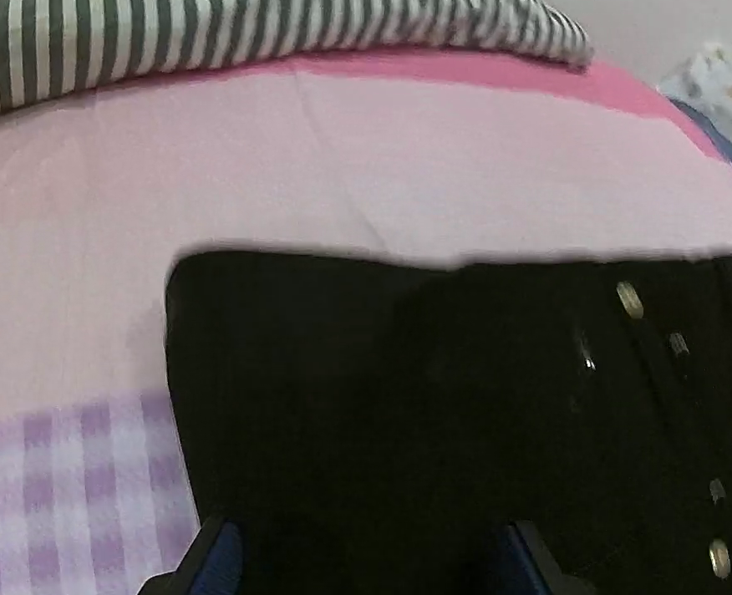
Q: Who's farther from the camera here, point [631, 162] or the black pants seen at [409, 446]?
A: point [631, 162]
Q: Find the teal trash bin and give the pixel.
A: not in this picture
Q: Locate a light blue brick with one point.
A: no light blue brick in view
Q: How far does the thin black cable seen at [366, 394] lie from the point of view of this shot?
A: no thin black cable visible
